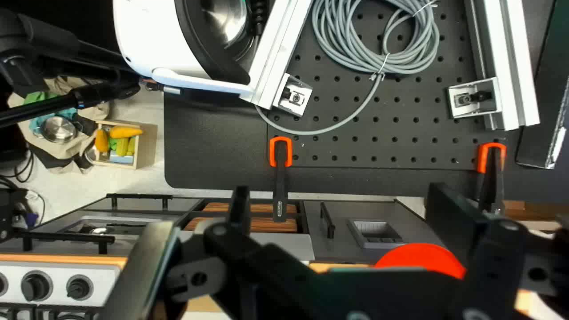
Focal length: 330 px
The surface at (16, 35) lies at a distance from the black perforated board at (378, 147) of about 14.8 inches.
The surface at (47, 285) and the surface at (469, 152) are 28.5 inches apart.
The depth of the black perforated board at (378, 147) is 16.2 inches.
